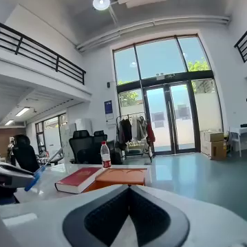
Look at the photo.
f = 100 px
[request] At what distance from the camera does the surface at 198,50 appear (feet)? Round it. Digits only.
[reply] 10
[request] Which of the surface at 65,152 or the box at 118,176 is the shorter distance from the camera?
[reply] box at 118,176
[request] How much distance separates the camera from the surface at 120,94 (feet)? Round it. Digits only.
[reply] 13
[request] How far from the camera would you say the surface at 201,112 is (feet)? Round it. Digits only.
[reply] 9
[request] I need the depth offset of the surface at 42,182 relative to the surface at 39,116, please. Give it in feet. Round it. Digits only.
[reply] -15
